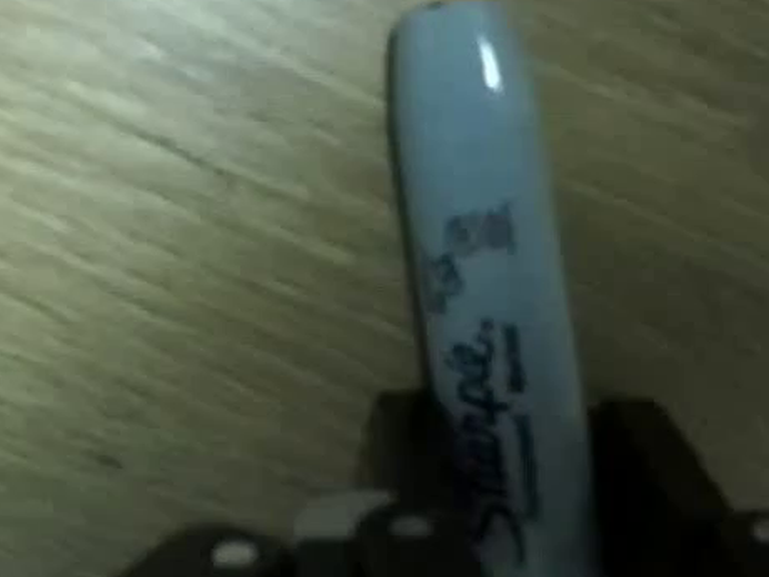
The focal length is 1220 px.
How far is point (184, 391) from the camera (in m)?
0.174
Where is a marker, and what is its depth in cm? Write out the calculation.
Position in the image: (501, 312)
Opposite edges: (425, 388), (578, 363)
Size in pixels = √((578 − 425)² + (388 − 363)²) = 155 px
True size ≈ 2.1 cm
Depth = focal length × true size ÷ size in pixels = 1220 × 2.1 ÷ 155 = 16.5 cm
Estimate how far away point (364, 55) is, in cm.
16.6
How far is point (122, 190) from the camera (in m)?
0.168
